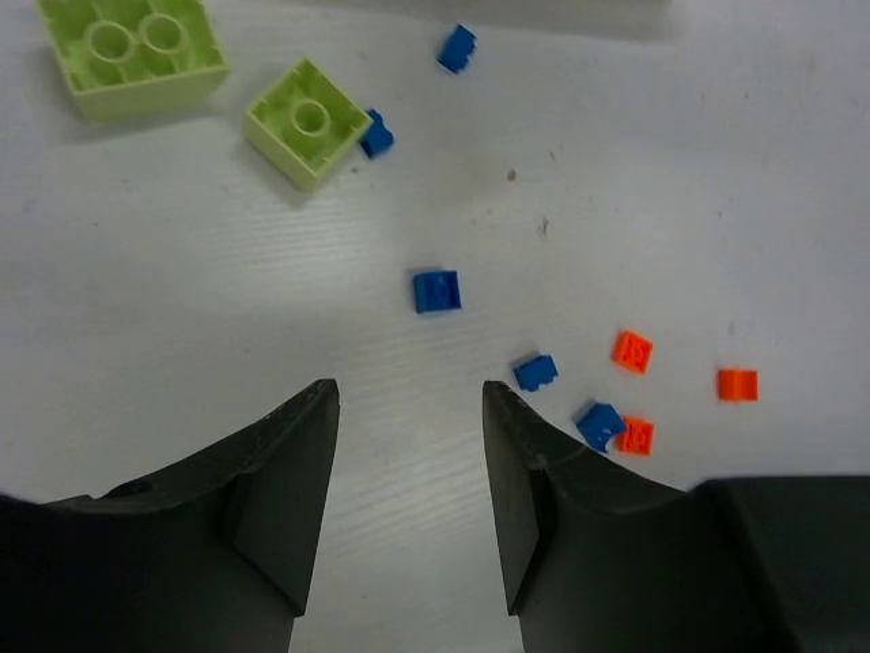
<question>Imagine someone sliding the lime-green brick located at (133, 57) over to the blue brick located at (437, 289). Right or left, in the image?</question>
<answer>right</answer>
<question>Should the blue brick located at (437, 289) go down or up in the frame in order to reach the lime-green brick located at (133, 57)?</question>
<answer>up</answer>
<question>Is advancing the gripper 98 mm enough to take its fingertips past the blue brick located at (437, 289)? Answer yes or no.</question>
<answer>yes</answer>
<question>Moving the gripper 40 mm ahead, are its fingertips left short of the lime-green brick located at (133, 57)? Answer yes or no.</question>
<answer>yes</answer>
